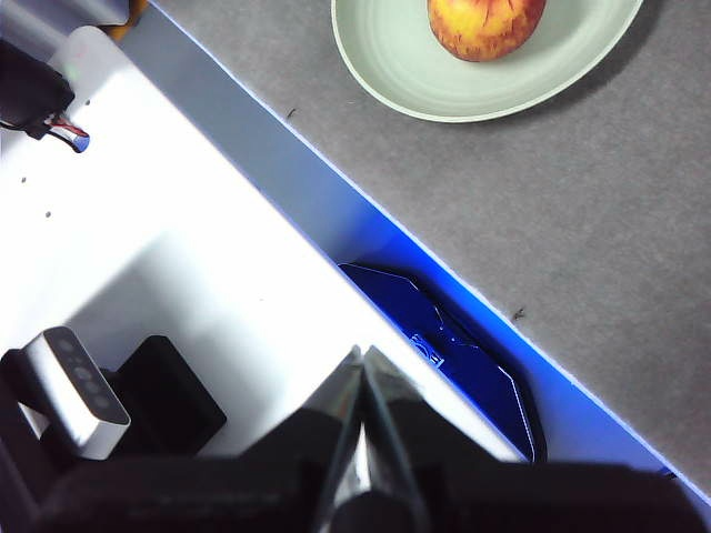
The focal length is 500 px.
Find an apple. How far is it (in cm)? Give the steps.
Pixel: (480, 30)
Edges: (433, 31), (532, 31)
Size in pixels = 532 − 433 = 99 px
True size ≈ 5.6 cm
Distance = focal length × true size ÷ size in pixels = 500 × 5.6 ÷ 99 = 28.3 cm
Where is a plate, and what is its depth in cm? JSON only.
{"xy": [391, 50], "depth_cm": 35.6}
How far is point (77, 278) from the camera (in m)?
0.415
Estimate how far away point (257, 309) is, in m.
0.354
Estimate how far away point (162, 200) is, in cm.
39.8
